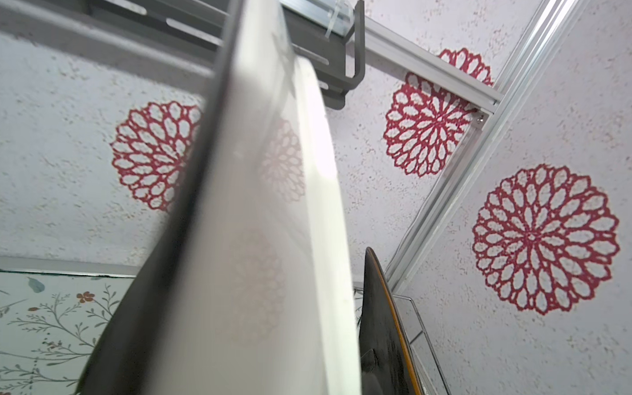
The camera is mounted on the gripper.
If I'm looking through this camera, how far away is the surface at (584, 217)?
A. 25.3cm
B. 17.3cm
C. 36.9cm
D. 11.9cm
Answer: C
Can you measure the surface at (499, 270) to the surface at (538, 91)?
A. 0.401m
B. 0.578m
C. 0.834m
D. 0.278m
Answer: D
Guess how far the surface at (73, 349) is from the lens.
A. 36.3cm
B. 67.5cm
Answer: A
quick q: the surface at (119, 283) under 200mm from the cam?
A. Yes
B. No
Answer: B
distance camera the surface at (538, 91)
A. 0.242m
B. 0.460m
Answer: B
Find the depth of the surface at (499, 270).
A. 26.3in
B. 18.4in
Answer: B
